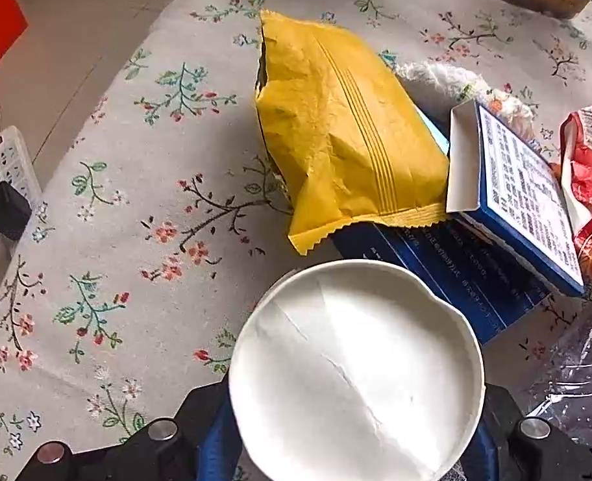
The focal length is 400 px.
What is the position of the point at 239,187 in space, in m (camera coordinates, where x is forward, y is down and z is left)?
(0.199, -0.026, 0.028)

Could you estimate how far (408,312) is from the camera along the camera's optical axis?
0.094m

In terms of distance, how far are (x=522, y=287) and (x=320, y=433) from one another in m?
0.110

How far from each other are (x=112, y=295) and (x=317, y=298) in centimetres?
12.5

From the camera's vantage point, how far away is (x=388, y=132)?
15.1 cm

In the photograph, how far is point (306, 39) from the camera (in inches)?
6.60

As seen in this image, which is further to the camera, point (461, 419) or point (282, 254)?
point (282, 254)

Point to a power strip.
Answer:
[7, 162]

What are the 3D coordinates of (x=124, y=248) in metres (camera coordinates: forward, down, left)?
(0.186, 0.003, 0.085)

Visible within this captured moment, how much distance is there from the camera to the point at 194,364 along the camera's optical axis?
0.559 feet

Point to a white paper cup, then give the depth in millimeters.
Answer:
(357, 383), 86 millimeters

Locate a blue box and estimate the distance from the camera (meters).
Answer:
[513, 195], 0.126 meters

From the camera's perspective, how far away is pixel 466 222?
12.8 cm

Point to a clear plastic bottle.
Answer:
(591, 376)

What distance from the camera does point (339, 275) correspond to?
0.323 ft

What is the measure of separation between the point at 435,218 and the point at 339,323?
2.82 inches

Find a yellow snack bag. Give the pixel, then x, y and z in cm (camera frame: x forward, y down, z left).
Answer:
(345, 136), at (14.5, -3.9, -1.8)

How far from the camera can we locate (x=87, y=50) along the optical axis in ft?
1.860

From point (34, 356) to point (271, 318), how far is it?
0.152 meters

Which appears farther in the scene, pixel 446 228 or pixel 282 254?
pixel 282 254

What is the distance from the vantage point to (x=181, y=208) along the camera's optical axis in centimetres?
19.4
